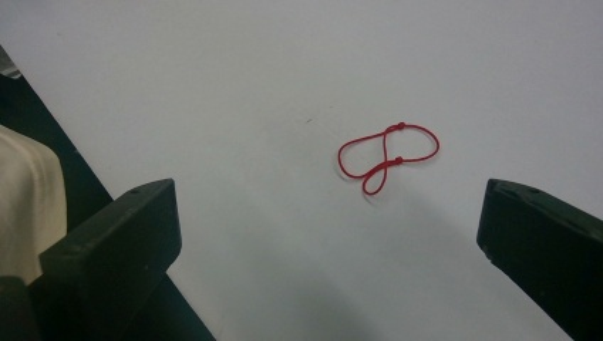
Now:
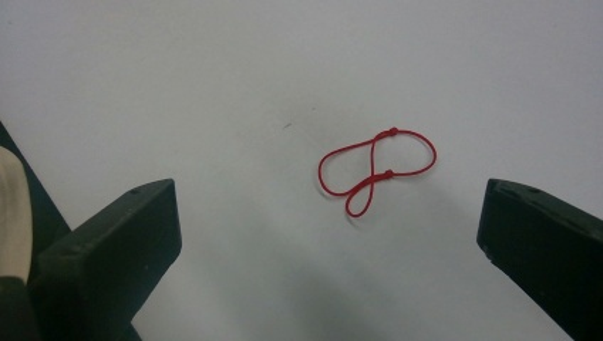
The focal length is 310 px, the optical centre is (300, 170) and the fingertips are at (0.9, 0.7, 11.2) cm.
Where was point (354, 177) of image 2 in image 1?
[369, 163]
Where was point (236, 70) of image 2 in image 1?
[260, 73]
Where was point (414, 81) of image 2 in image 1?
[418, 84]
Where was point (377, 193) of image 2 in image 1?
[389, 176]
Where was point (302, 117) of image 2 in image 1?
[321, 113]
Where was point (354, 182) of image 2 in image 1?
[370, 167]
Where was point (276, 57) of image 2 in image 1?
[296, 63]
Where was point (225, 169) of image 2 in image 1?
[254, 157]
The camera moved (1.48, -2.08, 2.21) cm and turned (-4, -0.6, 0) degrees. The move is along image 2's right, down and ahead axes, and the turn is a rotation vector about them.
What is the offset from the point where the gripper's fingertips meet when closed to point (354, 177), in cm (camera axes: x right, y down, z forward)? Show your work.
Same point in image 1: (369, 163)
Lens distortion: small
With the camera's turn undone = (369, 163) rotated by (4, 0.6, 0) degrees = (373, 141)
Parallax in y = 141 − 177 = -36 px
Pixels from centre = 141 − 170 = -29 px
Depth = (focal length × move down − pixels from centre × move ahead) / parallax = (310 × (-2.08) − (-29) × 2.21) / (-36) = (-644.8 − (-64.09)) / (-36) = -580.71 / (-36) = 16.1 cm
Right of the camera = (x − centre x) × depth / focal length = (354 − 300) × 16.1 / 310 = 2.8 cm
Down from the camera = (y − centre y) × depth / focal length = (177 − 170) × 16.1 / 310 = 0.4 cm
From the fingertips = (right, down, depth) − fingertips = (2.8, 0.4, 16.1) − (0.9, 0.7, 11.2) = (1.9, -0.3, 4.9) cm
If I closed now, would that point be between the fingertips? no
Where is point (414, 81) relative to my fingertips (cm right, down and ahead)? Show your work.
Same point in image 1: (418, 84)
Lens distortion: small
With the camera's turn undone = (418, 84) rotated by (4, 0.6, 0) degrees = (424, 60)
Parallax in y = 60 − 81 = -21 px
Pixels from centre = 60 − 170 = -110 px
Depth = (focal length × move down − pixels from centre × move ahead) / parallax = (310 × (-2.08) − (-110) × 2.21) / (-21) = (-644.8 − (-243.1)) / (-21) = -401.7 / (-21) = 19.1 cm
Right of the camera = (x − centre x) × depth / focal length = (414 − 300) × 19.1 / 310 = 7.0 cm
Down from the camera = (y − centre y) × depth / focal length = (81 − 170) × 19.1 / 310 = -5.5 cm
From the fingertips = (right, down, depth) − fingertips = (7.0, -5.5, 19.1) − (0.9, 0.7, 11.2) = (6.1, -6.2, 7.9) cm
If I closed now, would that point be between the fingertips? no
